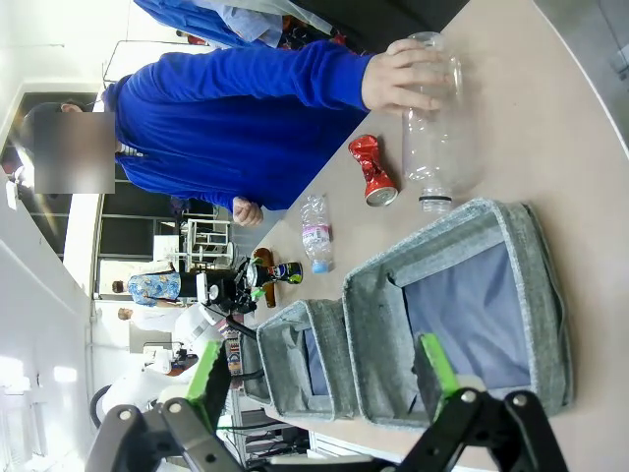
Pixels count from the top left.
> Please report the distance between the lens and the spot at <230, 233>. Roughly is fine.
About 567 centimetres
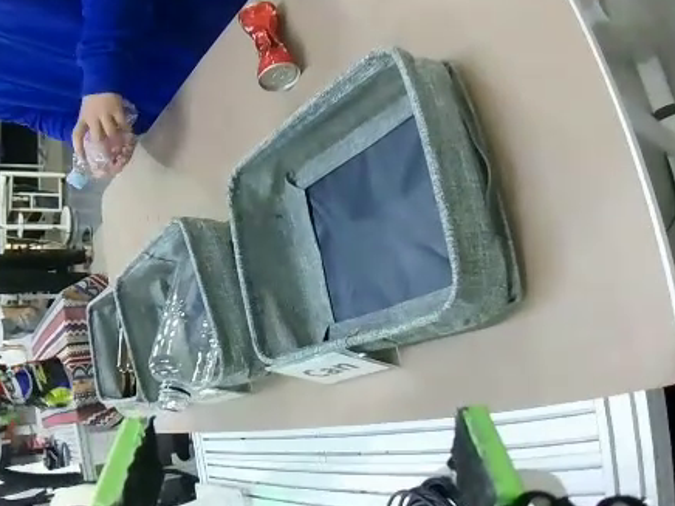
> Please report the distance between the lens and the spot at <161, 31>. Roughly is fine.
About 95 centimetres
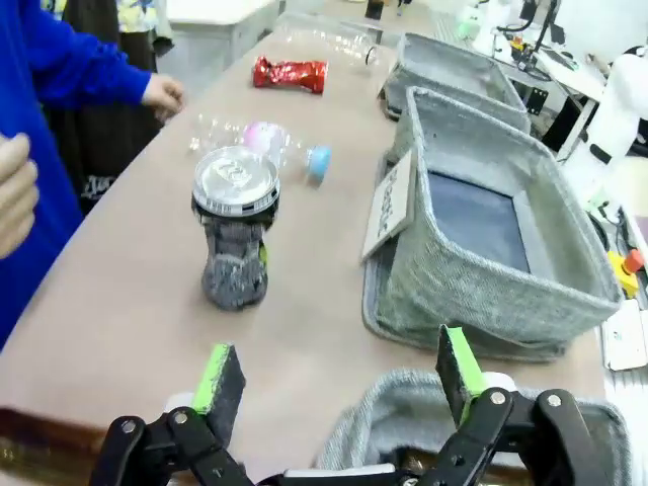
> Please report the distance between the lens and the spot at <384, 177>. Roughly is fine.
About 45 centimetres
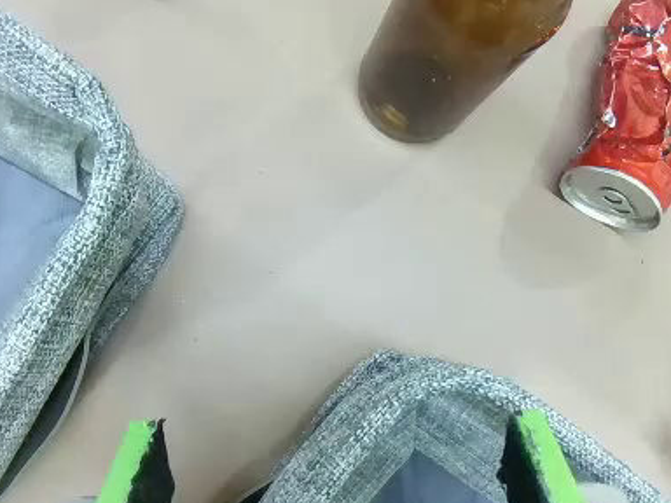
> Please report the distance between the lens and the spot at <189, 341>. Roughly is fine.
About 26 centimetres
